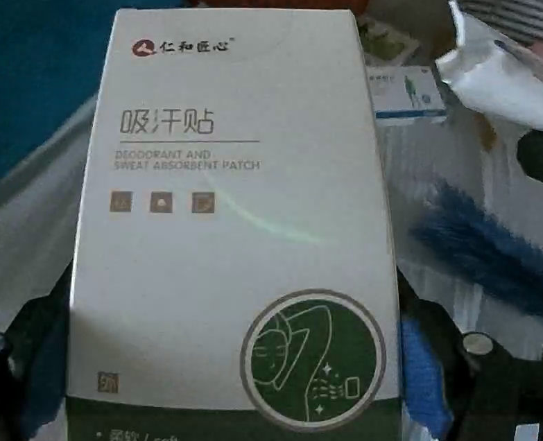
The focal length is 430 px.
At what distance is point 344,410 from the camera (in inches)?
3.41

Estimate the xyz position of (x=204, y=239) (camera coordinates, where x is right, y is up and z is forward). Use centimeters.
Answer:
(-1.5, -0.4, 9.6)

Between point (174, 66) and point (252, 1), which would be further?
point (252, 1)

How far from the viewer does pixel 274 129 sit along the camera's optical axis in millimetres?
105

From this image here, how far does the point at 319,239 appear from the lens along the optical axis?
0.323 feet

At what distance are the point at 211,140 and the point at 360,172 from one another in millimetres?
38

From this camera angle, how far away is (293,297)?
0.094m

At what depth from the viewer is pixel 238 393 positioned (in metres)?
0.086

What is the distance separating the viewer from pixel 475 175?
16.34 inches

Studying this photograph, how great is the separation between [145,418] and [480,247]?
12.95 inches

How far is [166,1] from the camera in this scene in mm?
390

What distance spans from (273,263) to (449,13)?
0.644 m

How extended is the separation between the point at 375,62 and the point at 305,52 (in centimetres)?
43.3

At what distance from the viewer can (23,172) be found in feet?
1.196

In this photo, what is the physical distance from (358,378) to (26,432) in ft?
0.225

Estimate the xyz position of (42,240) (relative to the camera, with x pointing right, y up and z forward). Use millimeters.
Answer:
(-195, -24, 329)

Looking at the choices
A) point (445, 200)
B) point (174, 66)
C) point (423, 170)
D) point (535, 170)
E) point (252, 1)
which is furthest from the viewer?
point (252, 1)

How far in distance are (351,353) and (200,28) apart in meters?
0.097

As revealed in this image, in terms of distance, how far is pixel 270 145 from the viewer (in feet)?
0.340

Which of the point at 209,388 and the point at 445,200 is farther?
the point at 445,200

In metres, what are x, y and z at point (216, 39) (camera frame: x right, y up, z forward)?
(-0.015, 0.052, 0.113)

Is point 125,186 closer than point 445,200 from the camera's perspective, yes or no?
Yes

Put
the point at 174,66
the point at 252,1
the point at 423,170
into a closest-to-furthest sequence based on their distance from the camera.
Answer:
the point at 174,66
the point at 423,170
the point at 252,1
